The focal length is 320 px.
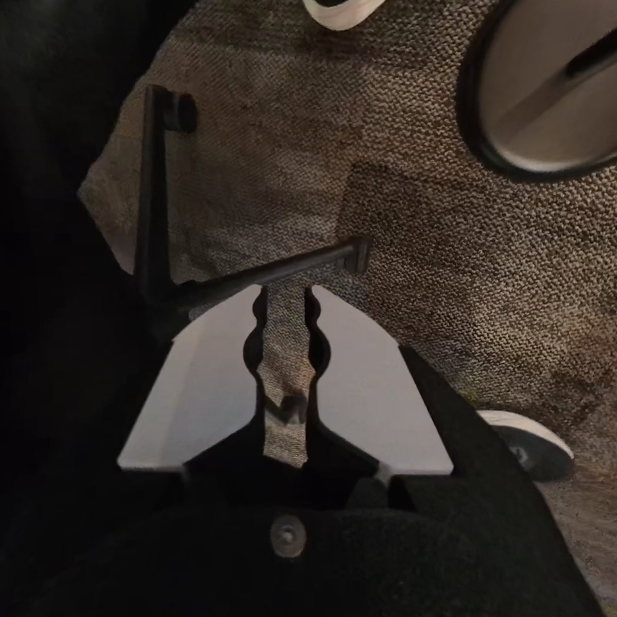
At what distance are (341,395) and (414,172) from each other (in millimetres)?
509

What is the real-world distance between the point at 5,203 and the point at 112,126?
9.1cm

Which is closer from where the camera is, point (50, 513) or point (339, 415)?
point (50, 513)

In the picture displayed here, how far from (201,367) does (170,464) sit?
0.089ft

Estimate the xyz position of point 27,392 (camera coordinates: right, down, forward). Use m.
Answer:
(-0.128, 0.038, 0.138)

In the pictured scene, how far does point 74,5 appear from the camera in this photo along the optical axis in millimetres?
143

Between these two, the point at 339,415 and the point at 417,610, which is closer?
the point at 417,610

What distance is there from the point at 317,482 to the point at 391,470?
0.502ft

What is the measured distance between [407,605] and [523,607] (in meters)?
0.016

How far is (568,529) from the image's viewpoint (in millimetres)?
655

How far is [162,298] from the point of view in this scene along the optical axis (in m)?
0.357

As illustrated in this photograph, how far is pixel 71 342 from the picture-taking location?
0.517ft

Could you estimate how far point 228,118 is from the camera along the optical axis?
559 millimetres

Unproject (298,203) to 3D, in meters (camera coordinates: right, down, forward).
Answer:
(-0.021, -0.187, 0.579)

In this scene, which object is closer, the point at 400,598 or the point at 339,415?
the point at 400,598

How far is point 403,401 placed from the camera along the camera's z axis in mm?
80

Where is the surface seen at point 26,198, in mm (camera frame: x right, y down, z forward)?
(-135, -52, 145)

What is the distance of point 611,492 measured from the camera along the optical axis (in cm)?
60.1

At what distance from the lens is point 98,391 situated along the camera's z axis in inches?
6.52

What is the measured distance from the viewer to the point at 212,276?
693 mm

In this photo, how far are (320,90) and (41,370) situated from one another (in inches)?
20.92
